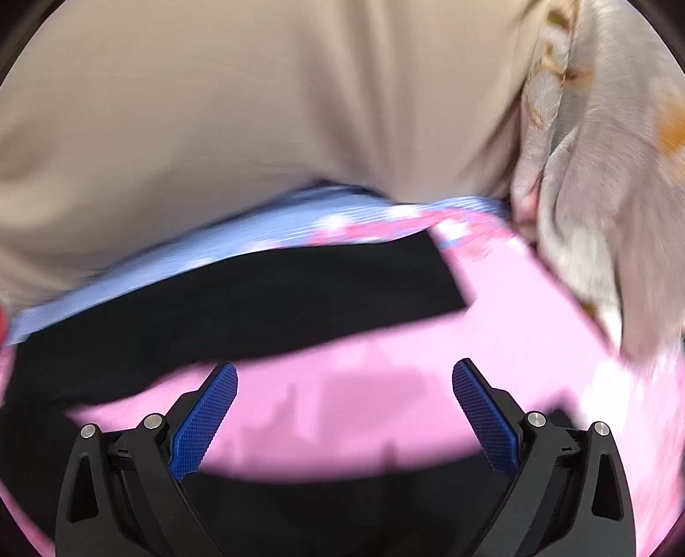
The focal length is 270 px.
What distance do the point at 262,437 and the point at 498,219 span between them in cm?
37.1

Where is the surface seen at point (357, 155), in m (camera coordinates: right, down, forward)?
(0.019, -0.160, 0.323)

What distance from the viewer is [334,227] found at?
0.336 m

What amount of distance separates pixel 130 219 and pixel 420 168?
1.354ft

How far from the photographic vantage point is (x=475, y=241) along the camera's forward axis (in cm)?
29.0

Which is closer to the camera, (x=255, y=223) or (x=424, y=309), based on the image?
(x=424, y=309)

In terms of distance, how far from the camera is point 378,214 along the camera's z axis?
1.136ft

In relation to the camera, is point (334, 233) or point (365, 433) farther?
point (334, 233)

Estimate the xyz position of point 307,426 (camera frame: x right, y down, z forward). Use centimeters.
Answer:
(-2.4, 10.0, 16.0)

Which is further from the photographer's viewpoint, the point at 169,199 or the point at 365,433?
the point at 169,199

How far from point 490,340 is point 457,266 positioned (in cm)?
9.4

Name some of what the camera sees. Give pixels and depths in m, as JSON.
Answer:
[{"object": "pink printed sheet", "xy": [518, 327], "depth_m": 0.198}]

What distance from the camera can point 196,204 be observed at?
1.057 ft

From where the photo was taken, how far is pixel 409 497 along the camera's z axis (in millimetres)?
117

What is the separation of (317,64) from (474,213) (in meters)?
0.275

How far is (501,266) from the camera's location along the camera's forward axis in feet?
0.840

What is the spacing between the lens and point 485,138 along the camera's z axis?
0.990 feet

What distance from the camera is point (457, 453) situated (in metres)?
0.132
